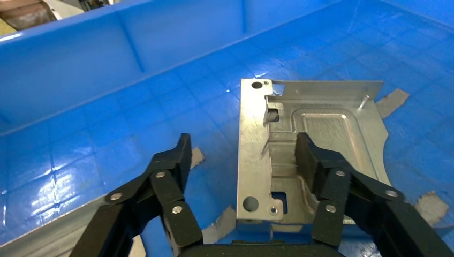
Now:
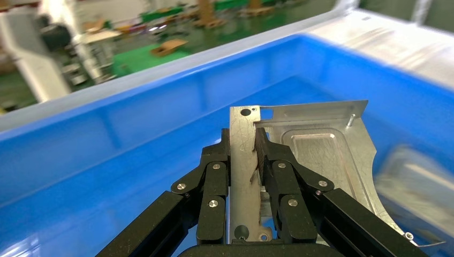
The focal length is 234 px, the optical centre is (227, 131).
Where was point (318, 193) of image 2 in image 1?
on the gripper
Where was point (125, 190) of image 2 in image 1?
[151, 124]
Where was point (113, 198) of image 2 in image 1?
[138, 132]
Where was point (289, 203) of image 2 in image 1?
on the gripper
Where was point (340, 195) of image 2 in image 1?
on the gripper
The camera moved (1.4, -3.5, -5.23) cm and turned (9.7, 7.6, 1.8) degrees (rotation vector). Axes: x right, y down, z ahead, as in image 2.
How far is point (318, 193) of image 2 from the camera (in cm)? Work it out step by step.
Same point in image 1: it moves with the camera, so can't triangulate
Depth ≈ 10.4 cm
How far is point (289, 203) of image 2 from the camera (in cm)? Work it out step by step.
Same point in image 1: it moves with the camera, so can't triangulate
Depth ≈ 9.4 cm
